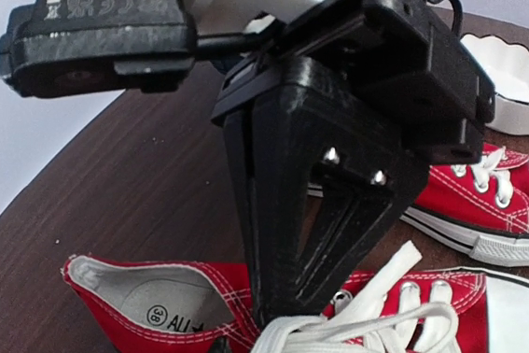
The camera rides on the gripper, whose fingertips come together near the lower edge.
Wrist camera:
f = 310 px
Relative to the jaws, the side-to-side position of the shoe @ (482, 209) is 12.4 cm right.
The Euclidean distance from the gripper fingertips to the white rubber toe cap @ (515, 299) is 12.0 cm.
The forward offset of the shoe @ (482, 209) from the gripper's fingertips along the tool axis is 6.3 cm.
